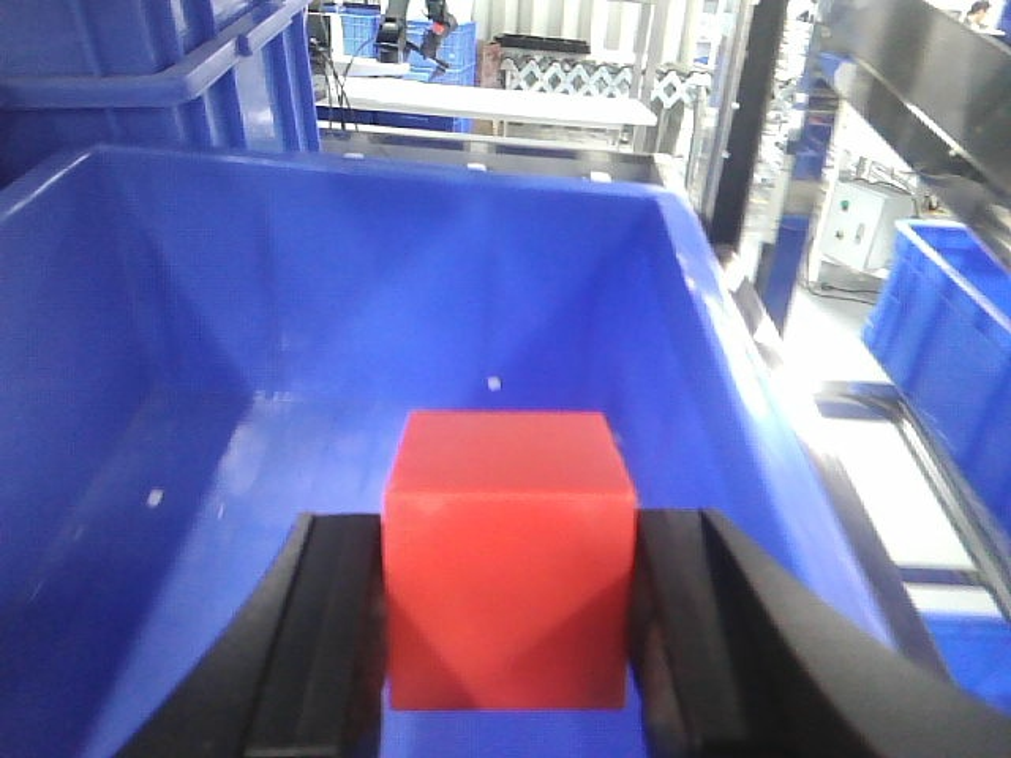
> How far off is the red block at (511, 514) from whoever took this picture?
~4.0in
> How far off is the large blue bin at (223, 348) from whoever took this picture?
~20.1in
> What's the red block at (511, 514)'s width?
~1.3in
